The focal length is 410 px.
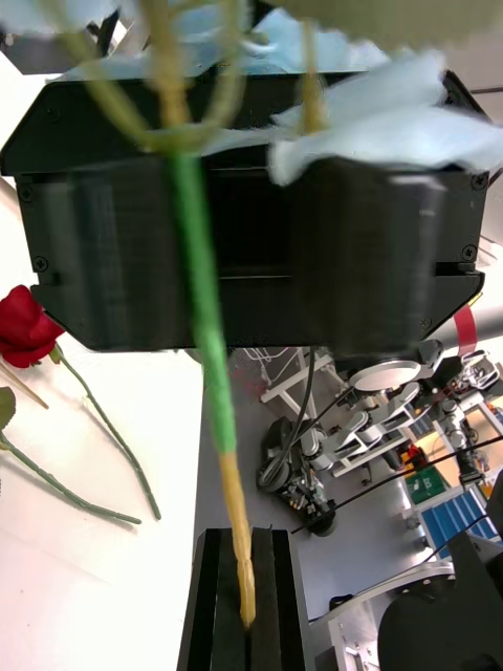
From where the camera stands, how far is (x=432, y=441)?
435.5cm

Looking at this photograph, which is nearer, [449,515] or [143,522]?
[143,522]

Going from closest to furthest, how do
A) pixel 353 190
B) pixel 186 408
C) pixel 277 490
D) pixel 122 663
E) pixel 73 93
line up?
pixel 353 190, pixel 73 93, pixel 122 663, pixel 186 408, pixel 277 490

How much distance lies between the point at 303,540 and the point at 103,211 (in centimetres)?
257.2

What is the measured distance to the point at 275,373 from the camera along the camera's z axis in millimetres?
3320

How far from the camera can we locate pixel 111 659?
340 mm

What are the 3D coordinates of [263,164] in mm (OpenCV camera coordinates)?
(3, -38, 90)

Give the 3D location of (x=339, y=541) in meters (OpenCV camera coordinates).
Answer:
(0.595, 1.366, 2.709)

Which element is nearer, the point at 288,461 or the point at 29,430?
the point at 29,430

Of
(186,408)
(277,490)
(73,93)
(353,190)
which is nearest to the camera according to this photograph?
(353,190)

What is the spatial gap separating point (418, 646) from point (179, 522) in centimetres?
27.8

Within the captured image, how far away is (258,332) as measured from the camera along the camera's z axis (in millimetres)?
105

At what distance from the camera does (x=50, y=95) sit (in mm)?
87

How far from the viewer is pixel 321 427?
9.170 ft

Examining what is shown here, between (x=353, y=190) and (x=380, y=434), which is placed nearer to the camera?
(x=353, y=190)

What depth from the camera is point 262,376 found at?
3.249 metres

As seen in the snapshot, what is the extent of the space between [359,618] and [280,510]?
1.903m

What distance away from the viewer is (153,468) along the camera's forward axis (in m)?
0.516

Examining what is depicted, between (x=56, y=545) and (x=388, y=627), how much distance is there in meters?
0.338

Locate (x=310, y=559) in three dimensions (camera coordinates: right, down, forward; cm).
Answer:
(34.3, 125.0, 227.9)

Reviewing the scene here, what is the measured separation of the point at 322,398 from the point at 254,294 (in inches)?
140.56

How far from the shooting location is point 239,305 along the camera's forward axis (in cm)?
10.2

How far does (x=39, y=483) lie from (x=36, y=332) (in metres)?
0.145
